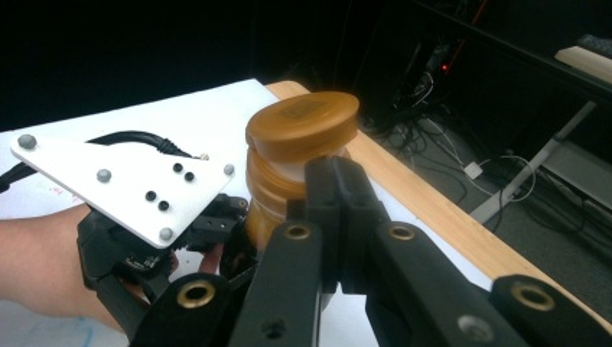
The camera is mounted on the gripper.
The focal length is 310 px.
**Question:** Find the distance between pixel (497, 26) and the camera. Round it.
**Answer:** 1.7 meters

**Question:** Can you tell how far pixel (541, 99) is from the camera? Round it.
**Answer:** 1.4 meters

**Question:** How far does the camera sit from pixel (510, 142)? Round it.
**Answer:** 1.6 meters

